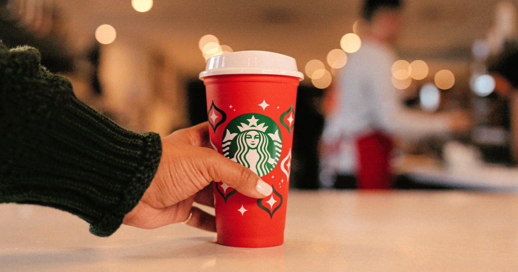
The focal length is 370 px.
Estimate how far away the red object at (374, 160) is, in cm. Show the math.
Edges: (375, 131), (375, 189)
True size ~ 33.5 cm
Apparent size = 189 - 131 = 58 px
Depth = focal length * true size / apparent size = 370 * 33.5 / 58 = 213.7 cm
